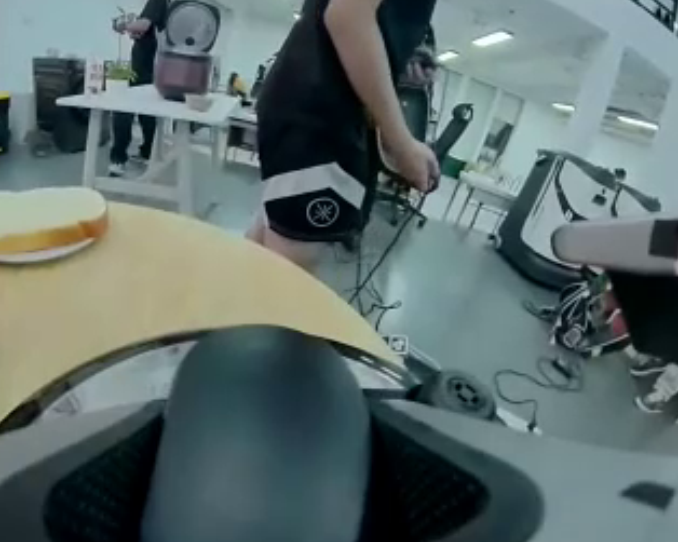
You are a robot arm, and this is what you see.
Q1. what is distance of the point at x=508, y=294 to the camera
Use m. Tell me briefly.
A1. In camera coordinates, the point at x=508, y=294 has a depth of 2.32 metres.

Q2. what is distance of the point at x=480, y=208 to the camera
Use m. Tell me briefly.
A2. In camera coordinates, the point at x=480, y=208 has a depth of 3.35 metres.

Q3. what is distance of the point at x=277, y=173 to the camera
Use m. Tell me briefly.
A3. In camera coordinates, the point at x=277, y=173 has a depth of 0.64 metres.

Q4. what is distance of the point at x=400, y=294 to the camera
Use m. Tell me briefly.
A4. In camera coordinates, the point at x=400, y=294 has a depth of 1.86 metres.

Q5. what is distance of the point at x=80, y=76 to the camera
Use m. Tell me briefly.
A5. In camera coordinates, the point at x=80, y=76 has a depth of 1.87 metres.

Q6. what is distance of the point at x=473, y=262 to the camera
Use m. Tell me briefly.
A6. In camera coordinates, the point at x=473, y=262 has a depth of 2.65 metres.

